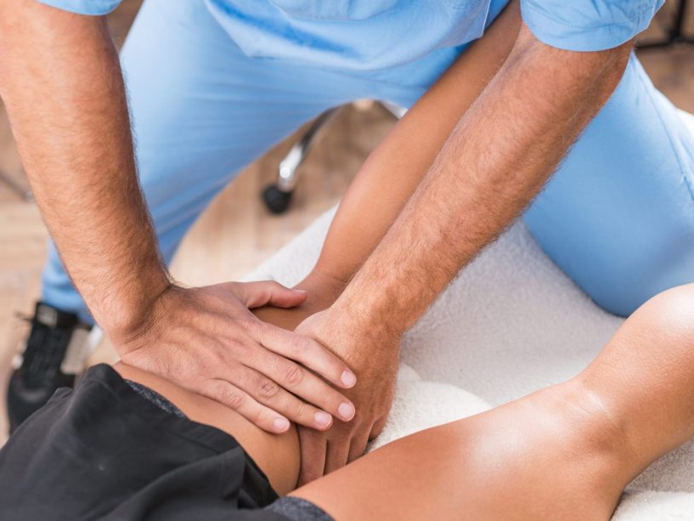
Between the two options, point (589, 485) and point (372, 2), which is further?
point (372, 2)

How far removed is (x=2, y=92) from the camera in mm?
1085

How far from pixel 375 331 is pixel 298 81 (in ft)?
1.74

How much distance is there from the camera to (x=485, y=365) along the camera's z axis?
118cm

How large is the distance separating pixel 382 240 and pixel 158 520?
1.51ft

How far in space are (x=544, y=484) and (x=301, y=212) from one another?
5.01ft

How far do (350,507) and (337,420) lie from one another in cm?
21

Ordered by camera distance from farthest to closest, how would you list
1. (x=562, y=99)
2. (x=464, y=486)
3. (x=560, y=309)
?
(x=560, y=309)
(x=562, y=99)
(x=464, y=486)

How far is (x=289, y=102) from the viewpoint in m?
1.47

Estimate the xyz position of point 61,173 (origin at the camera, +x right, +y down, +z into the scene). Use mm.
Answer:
(-348, -106, 1072)

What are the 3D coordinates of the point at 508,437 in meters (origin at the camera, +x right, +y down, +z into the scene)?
(0.16, 0.18, 0.90)

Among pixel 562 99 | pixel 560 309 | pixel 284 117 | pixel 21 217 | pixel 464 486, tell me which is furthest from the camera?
pixel 21 217

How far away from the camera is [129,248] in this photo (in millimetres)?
1087

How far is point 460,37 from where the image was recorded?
1.22 m

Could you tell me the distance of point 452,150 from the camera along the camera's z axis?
3.52ft

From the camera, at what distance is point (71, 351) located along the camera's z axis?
176 centimetres

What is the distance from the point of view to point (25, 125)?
1.08m

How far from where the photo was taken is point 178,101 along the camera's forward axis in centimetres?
143

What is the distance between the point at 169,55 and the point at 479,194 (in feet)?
2.06

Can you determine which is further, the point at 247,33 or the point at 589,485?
the point at 247,33

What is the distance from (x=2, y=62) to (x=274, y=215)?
1281 mm

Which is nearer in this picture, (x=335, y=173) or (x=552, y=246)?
(x=552, y=246)

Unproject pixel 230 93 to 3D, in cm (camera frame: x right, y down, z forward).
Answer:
(-19, -27, 144)
